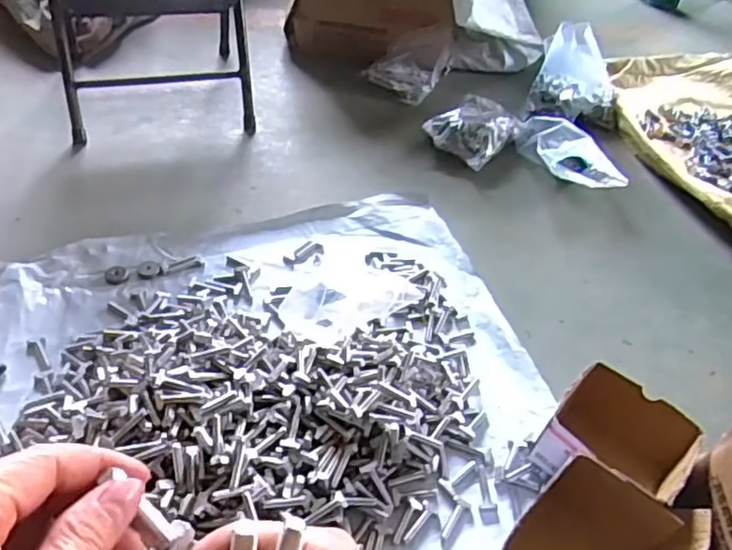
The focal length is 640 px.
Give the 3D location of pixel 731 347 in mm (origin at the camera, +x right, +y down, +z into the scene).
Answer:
(530, 105, 925)

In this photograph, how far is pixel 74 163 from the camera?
110.7cm

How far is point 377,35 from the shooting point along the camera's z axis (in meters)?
1.374

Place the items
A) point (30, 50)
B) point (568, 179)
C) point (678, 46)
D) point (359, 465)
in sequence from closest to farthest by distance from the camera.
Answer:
point (359, 465)
point (568, 179)
point (30, 50)
point (678, 46)

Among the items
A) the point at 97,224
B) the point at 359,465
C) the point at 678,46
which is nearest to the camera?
the point at 359,465

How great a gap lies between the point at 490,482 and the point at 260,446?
277 mm

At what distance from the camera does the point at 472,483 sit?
0.755m

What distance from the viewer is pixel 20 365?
2.669 feet

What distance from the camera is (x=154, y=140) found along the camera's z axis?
117.9 cm

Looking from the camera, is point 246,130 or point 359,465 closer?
point 359,465

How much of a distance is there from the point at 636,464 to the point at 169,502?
549 millimetres

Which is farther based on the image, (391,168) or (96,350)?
(391,168)

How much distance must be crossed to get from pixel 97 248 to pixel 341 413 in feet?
1.568

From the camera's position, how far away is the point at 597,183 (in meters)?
1.145

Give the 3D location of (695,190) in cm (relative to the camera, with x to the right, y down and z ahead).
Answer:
(59.3, -15.1, 114.7)

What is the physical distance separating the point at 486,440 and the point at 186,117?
0.835 meters

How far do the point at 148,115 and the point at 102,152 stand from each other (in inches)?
5.25

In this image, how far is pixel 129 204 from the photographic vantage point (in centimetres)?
105.6

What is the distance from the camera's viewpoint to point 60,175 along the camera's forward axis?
1079 millimetres

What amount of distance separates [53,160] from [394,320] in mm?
662

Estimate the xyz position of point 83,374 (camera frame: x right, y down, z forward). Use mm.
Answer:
(-351, 123, 795)

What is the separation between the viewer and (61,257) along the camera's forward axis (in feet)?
3.065

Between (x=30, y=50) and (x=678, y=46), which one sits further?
(x=678, y=46)
